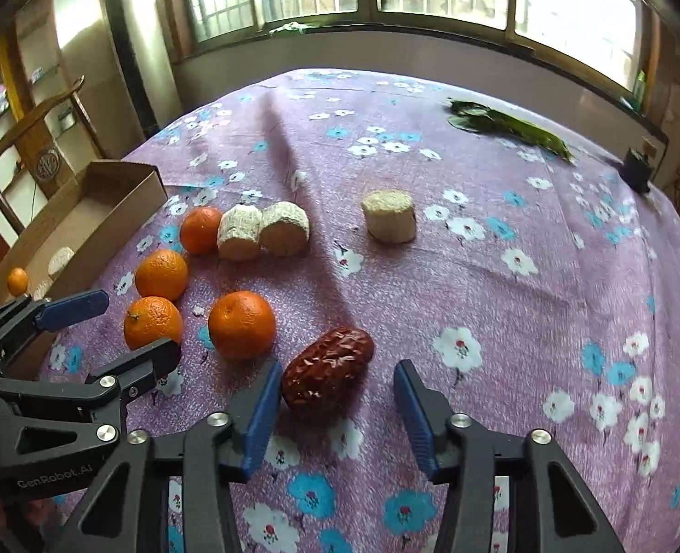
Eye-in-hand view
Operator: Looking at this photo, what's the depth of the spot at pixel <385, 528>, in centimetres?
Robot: 8.1
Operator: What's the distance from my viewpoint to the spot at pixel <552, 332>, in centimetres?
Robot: 13.0
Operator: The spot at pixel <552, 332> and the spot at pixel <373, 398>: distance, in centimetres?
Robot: 11.3
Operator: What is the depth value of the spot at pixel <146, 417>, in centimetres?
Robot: 11.2
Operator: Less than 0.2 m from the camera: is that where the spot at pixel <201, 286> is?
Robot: Yep.
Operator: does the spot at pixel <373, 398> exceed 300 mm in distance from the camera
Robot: Nope.
